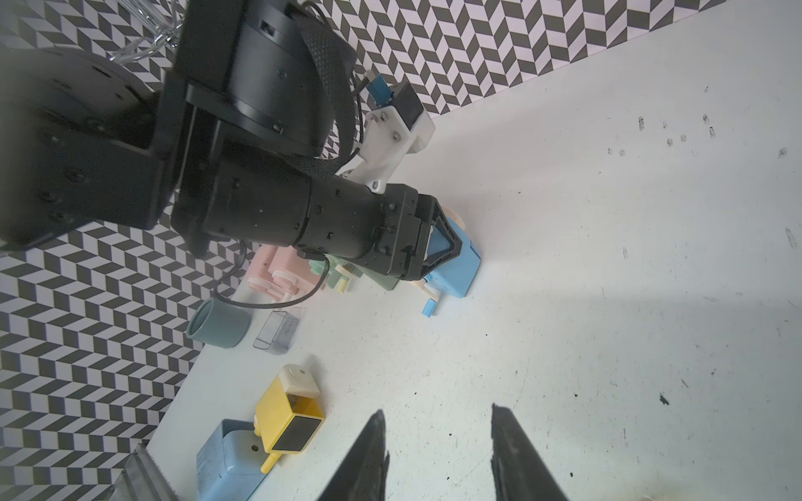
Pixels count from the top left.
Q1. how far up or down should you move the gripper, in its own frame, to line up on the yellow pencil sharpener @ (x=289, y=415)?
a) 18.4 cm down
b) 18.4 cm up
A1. a

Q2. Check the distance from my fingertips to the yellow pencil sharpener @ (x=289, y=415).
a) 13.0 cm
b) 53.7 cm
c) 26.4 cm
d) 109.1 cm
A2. c

